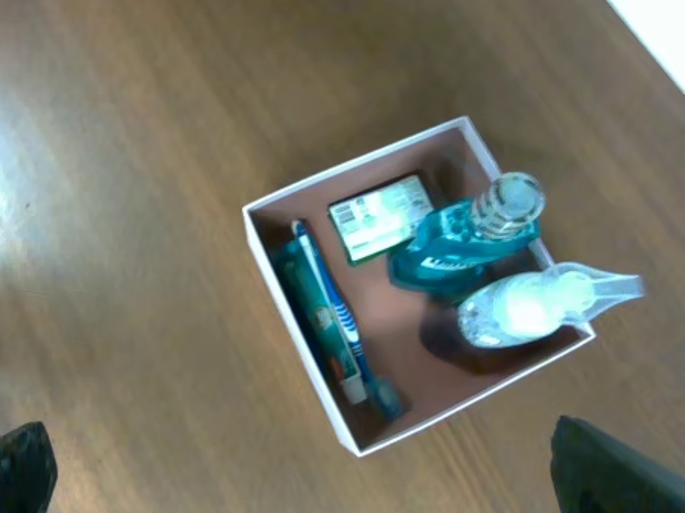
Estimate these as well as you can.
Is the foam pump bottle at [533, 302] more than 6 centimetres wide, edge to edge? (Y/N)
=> N.
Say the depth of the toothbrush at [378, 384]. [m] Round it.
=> 0.42 metres.
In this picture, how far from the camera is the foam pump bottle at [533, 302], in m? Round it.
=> 0.31 metres.
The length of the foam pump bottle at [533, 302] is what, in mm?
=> 103 millimetres.
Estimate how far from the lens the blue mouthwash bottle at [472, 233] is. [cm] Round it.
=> 31 centimetres.
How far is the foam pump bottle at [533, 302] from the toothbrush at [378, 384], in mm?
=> 154 millimetres.
